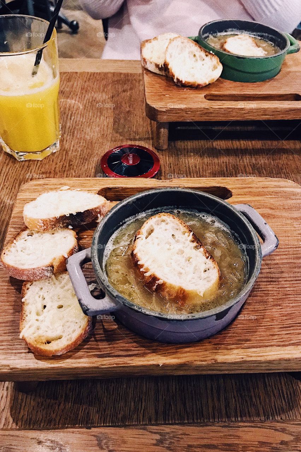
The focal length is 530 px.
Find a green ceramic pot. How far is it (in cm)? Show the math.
Pixel: (248, 63)
Edge pixels: (191, 38), (297, 51)
Span in pixels = sqrt((297 - 191)^2 + (51 - 38)^2) = 107 px
Real span ≈ 15.7 cm
Distance from the camera = focal length * real span / span in pixels = 530 * 15.7 / 107 = 77.8 cm
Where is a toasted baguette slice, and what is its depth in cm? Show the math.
Pixel: (175, 261)
Edge pixels: (143, 224), (207, 298)
Span in pixels = sqrt((207 - 143)^2 + (298 - 224)^2) = 98 px
Real span ≈ 9.0 cm
Distance from the camera = focal length * real span / span in pixels = 530 * 9.0 / 98 = 48.7 cm
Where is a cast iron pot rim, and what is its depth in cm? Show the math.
Pixel: (161, 314)
Edge pixels: (90, 251), (259, 268)
Span in pixels = sqrt((259 - 90)^2 + (268 - 251)^2) = 170 px
Real span ≈ 14.1 cm
Distance from the camera = focal length * real span / span in pixels = 530 * 14.1 / 170 = 44.0 cm
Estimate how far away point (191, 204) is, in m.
0.54
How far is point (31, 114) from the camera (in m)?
0.69
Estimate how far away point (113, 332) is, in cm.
48.1
